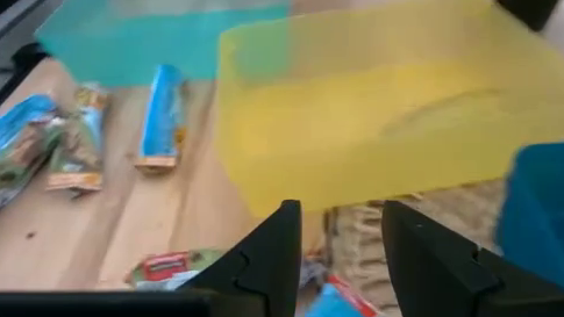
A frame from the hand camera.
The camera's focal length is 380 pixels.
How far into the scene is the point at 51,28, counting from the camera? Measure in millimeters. It's roughly 393 mm from the lens.
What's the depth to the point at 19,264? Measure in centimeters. Roughly 27.7 cm from the viewpoint.
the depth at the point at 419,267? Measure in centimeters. Close to 7.8 cm.
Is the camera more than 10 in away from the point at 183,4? yes
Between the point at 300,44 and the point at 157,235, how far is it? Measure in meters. It comes to 0.220 m.
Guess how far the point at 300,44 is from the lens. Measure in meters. Somewhere near 0.372 m.
